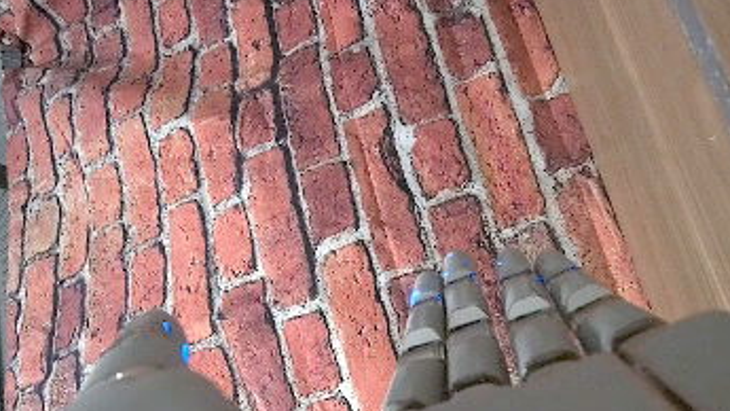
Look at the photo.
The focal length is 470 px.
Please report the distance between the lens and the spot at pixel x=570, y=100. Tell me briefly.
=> About 54.6 centimetres from the camera.
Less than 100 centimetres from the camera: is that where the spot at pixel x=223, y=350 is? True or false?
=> true
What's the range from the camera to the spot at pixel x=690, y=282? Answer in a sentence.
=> It's 35.0 centimetres away.
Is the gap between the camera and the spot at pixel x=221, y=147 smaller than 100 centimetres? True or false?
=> true
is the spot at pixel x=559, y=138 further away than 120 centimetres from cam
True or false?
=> false
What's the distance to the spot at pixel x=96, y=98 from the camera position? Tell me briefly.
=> 78.2 centimetres, roughly.
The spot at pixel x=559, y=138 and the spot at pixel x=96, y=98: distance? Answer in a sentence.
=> The distance is about 68.2 centimetres.
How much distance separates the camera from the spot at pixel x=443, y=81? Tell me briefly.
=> 59.2 centimetres or so.
